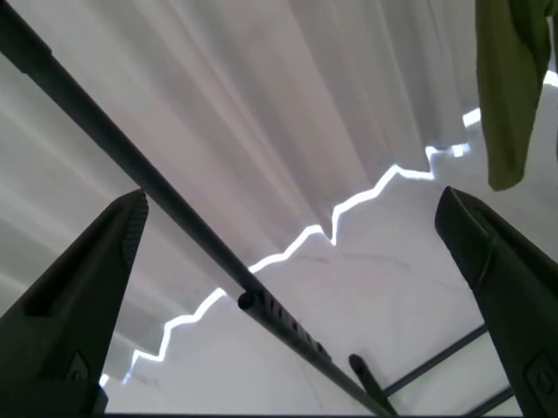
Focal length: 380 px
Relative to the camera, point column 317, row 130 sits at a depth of 1.224 metres.
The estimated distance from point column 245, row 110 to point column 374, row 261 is 0.643 metres.
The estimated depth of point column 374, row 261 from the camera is 1.268 metres.
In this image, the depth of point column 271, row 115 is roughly 1.129 metres.
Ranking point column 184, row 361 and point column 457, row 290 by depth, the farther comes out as point column 184, row 361.
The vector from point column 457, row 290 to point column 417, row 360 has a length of 0.231 metres.
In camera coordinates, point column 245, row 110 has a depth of 1.087 metres.
